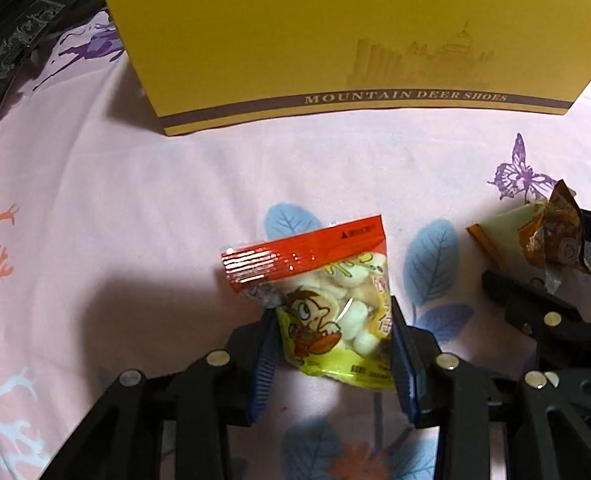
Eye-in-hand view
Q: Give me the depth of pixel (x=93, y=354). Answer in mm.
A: Roughly 122 millimetres
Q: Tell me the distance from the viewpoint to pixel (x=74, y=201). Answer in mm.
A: Roughly 159 millimetres
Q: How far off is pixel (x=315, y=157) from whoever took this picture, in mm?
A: Roughly 158 millimetres
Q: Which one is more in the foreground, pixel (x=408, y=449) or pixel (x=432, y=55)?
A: Pixel (x=408, y=449)
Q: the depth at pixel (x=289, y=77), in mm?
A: Roughly 141 millimetres
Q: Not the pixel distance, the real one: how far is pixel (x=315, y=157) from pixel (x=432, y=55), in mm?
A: Roughly 87 millimetres
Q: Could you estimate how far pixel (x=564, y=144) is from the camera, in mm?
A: Roughly 158 millimetres
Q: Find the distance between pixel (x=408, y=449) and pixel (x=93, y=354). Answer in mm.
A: Roughly 155 millimetres
